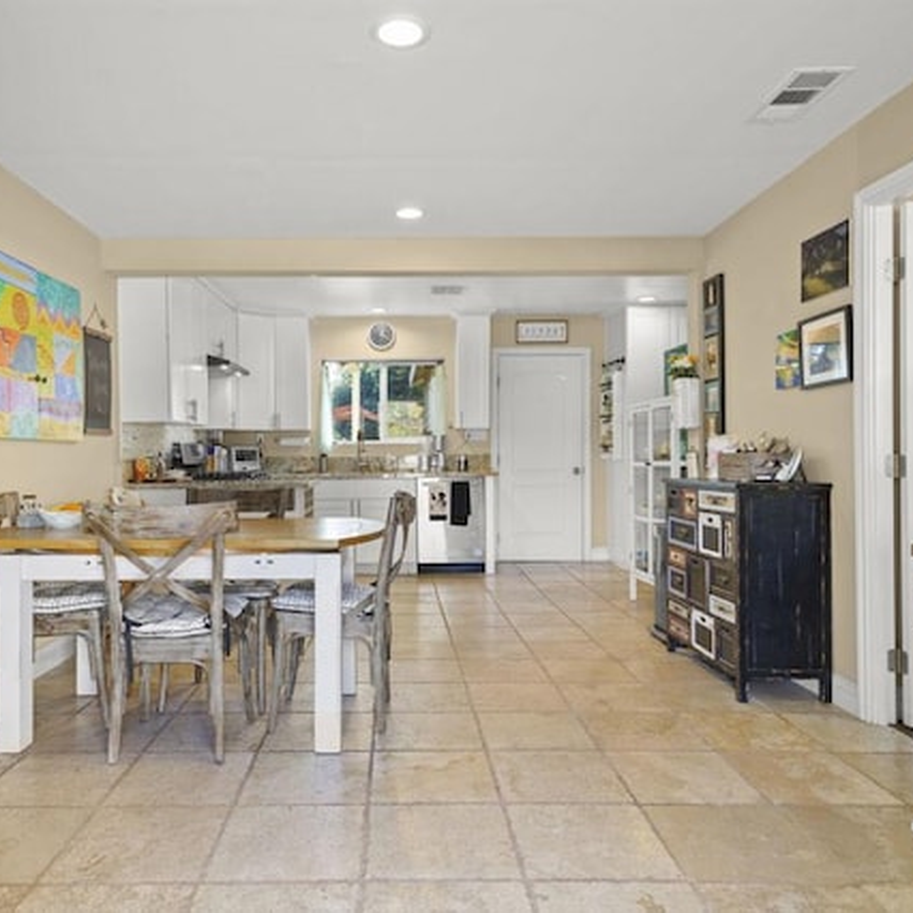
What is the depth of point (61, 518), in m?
3.174
